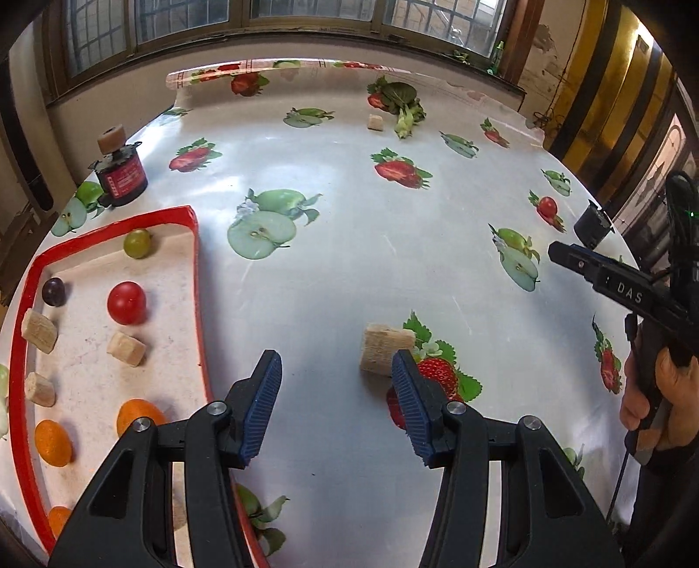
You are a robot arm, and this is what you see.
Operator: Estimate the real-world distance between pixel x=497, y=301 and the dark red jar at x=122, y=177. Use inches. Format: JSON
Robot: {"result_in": 16.0}
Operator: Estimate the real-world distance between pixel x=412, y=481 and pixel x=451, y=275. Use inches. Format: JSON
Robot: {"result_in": 6.7}
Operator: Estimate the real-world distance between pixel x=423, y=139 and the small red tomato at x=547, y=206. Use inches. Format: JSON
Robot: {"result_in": 9.0}
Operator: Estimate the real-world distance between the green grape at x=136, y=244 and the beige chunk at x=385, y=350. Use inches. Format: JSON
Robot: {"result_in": 8.3}
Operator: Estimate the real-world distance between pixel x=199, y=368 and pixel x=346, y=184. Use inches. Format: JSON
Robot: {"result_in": 8.9}
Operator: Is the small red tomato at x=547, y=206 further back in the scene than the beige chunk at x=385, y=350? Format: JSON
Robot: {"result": true}
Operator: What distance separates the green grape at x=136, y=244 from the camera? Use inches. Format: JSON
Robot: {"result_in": 7.1}
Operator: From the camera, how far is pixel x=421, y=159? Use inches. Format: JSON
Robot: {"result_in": 13.1}
